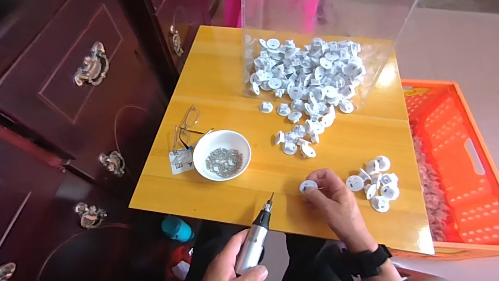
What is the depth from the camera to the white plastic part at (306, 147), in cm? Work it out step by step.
Edges: (301, 138), (311, 157)
Physical size parallel to the image plane ≈ 5.0 cm
Size in pixels = sqrt((311 - 301)^2 + (157 - 138)^2) = 21 px
Focal length ≈ 240 px
Depth = focal length * physical size / size in pixels = 240 * 5.0 / 21 = 57.1 cm
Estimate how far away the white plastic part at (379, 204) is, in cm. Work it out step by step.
Edges: (370, 203), (389, 204)
Physical size parallel to the image plane ≈ 3.7 cm
Size in pixels = sqrt((389 - 370)^2 + (204 - 203)^2) = 19 px
Depth = focal length * physical size / size in pixels = 240 * 3.7 / 19 = 46.7 cm
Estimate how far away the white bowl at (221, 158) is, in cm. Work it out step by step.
Edges: (192, 155), (251, 155)
Physical size parallel to the image plane ≈ 12.8 cm
Size in pixels = 251 - 192 = 59 px
Depth = focal length * physical size / size in pixels = 240 * 12.8 / 59 = 52.1 cm
